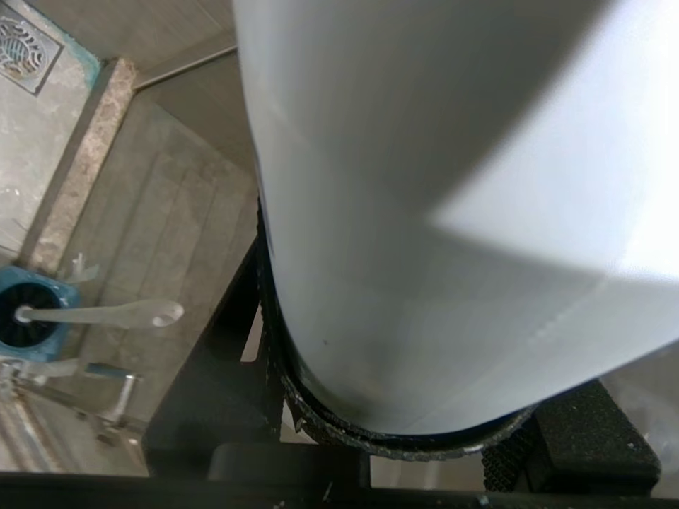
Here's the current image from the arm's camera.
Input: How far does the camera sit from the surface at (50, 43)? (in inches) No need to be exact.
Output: 29
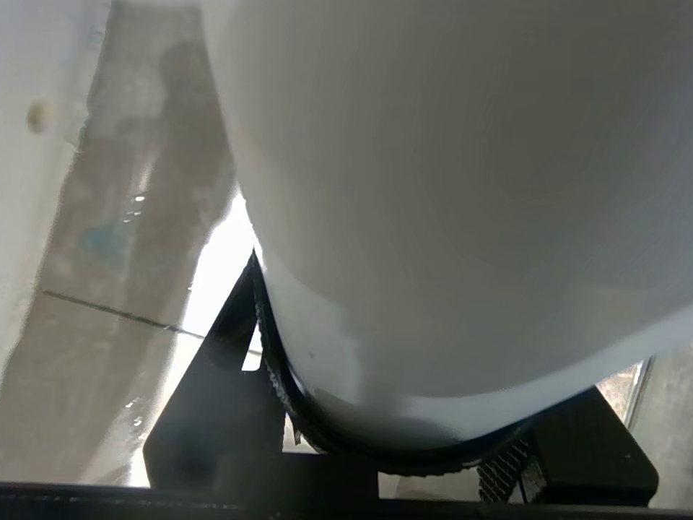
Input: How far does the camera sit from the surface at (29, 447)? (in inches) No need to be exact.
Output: 11
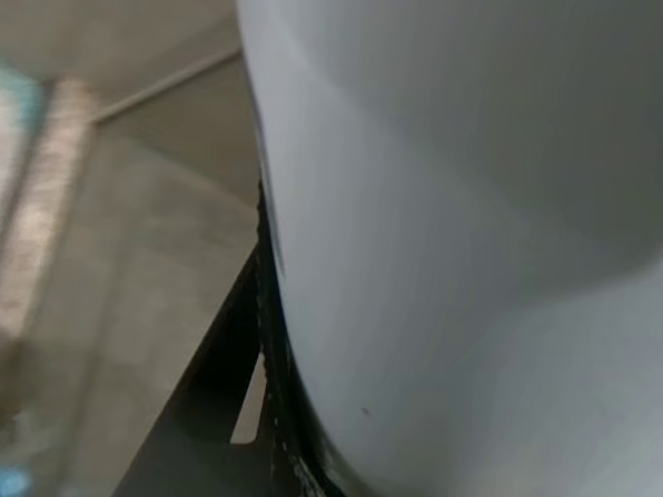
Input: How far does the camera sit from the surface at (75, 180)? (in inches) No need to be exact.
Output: 33
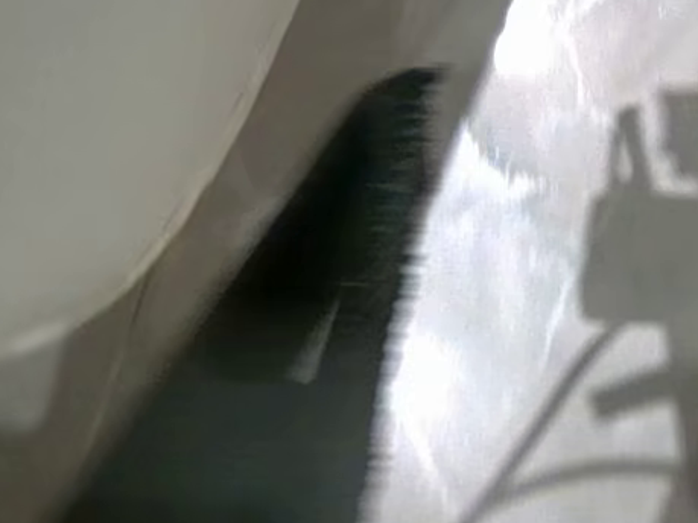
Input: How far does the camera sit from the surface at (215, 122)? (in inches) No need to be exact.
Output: 17
